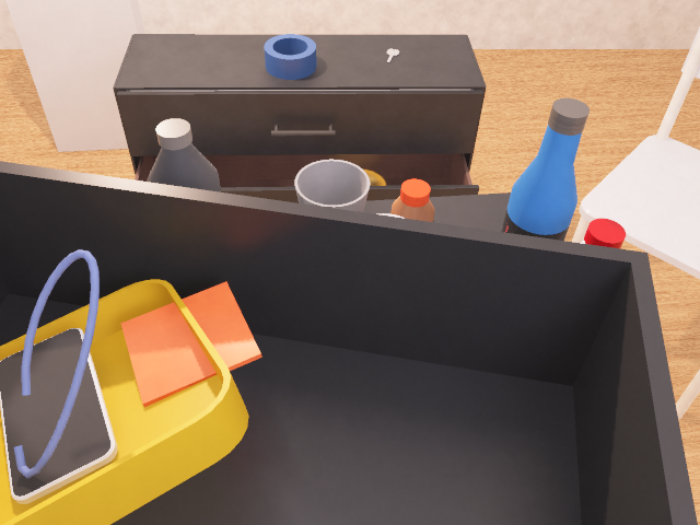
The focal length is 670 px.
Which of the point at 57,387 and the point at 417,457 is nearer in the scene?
the point at 57,387

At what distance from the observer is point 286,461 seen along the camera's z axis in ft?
1.870

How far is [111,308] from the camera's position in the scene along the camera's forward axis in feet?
1.919

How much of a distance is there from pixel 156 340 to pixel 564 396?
370 mm

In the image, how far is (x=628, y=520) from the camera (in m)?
0.437

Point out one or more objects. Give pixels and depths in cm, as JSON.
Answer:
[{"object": "tile", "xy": [178, 350], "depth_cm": 52.7}, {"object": "phone", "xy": [43, 412], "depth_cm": 48.7}]

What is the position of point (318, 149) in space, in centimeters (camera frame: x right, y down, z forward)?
(-7.1, -25.9, 153.0)

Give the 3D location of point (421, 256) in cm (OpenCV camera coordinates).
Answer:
(5.9, -0.5, 54.7)

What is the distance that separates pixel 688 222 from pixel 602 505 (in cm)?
118.6

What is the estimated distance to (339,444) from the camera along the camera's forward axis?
0.582 meters

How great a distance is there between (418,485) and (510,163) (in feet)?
6.494

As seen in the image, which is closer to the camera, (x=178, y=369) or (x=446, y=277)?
(x=178, y=369)

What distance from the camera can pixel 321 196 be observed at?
29.96 inches

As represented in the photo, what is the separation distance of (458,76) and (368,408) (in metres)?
1.050

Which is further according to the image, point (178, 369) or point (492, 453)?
point (492, 453)

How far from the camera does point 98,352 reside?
0.574m

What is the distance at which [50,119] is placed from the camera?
226.5cm

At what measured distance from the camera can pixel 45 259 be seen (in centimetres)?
64.0
